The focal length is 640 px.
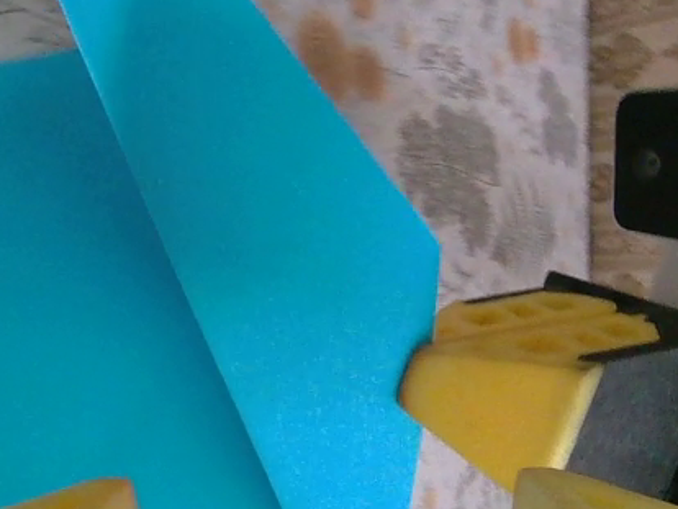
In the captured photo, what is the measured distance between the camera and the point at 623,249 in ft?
2.418

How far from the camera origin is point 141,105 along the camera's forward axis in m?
0.113

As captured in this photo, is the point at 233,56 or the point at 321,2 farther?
the point at 321,2

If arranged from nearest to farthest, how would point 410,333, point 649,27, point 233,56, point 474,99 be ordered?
1. point 233,56
2. point 410,333
3. point 474,99
4. point 649,27

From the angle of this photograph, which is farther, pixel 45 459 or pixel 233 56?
pixel 45 459

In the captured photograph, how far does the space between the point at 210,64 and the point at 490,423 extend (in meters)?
0.091

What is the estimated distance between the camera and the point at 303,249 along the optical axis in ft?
0.421

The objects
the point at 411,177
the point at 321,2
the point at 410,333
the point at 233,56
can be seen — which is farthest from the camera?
the point at 411,177

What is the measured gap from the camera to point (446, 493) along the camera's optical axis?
415mm

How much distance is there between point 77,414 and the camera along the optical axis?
15.5 cm

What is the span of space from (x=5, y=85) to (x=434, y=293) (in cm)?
11.8

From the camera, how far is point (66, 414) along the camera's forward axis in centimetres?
15.5

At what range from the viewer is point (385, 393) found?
5.63 inches

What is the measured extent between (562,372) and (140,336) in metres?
0.097

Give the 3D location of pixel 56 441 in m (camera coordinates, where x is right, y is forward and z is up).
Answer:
(-0.071, 0.155, -0.047)

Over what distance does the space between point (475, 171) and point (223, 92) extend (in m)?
0.369

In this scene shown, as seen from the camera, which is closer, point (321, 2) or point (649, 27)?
point (321, 2)

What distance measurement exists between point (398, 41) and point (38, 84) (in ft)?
0.861

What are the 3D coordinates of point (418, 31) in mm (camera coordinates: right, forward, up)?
(49, 403, 138)

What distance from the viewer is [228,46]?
0.116 meters

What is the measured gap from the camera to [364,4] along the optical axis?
35.1 cm

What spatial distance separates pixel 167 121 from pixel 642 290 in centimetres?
71.1

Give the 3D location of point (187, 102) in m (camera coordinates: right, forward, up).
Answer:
(-0.028, 0.116, 0.028)
